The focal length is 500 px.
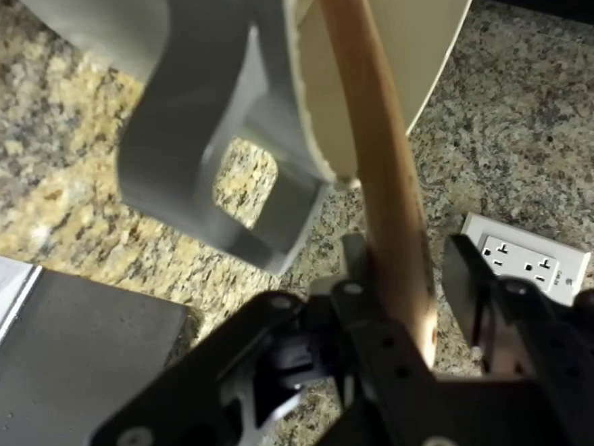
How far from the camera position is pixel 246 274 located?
0.405m

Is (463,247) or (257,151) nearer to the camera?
(463,247)

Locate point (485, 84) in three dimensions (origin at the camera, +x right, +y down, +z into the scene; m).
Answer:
(0.198, -0.145, 0.512)

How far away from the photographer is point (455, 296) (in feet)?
0.516

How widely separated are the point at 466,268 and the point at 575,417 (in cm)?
7.3

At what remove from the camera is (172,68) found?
0.091m

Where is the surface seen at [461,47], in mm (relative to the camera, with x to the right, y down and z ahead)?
(178, -190, 527)

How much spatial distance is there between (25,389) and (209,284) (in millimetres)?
180

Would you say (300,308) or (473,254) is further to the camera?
(473,254)

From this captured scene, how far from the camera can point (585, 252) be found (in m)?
0.444

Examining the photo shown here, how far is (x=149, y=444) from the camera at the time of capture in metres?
0.080

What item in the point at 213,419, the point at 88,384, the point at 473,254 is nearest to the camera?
the point at 213,419

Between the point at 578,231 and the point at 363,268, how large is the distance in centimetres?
40.0

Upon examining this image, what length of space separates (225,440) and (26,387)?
1.257 feet

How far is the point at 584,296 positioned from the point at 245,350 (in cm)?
8.5

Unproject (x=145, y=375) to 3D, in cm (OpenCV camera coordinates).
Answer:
(-11.2, 11.4, 37.6)

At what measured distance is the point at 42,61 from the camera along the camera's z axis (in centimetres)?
17.1

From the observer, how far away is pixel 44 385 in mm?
396

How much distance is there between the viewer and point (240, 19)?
0.085 metres

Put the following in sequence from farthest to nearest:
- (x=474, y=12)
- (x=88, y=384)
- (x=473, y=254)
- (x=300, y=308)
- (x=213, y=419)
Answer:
1. (x=474, y=12)
2. (x=88, y=384)
3. (x=473, y=254)
4. (x=300, y=308)
5. (x=213, y=419)

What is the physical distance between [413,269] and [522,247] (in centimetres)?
36.7

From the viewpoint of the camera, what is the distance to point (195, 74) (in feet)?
0.292

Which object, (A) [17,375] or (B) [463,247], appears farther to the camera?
(A) [17,375]
